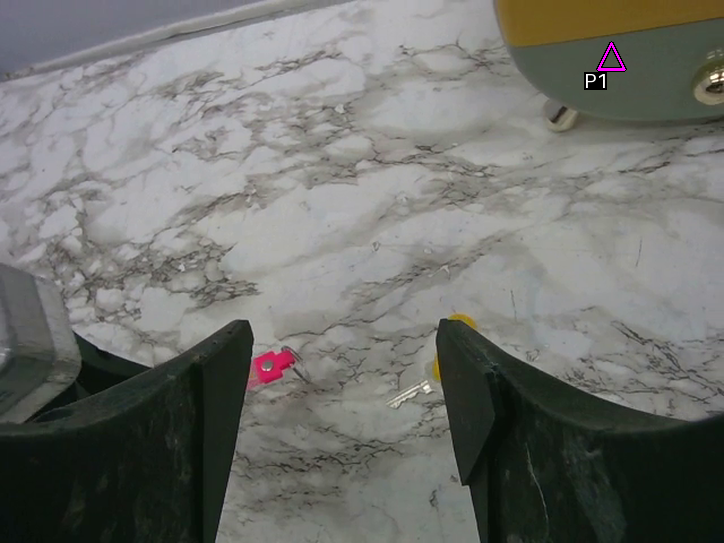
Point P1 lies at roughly 245 millimeters from the camera.
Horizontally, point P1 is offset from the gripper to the right.
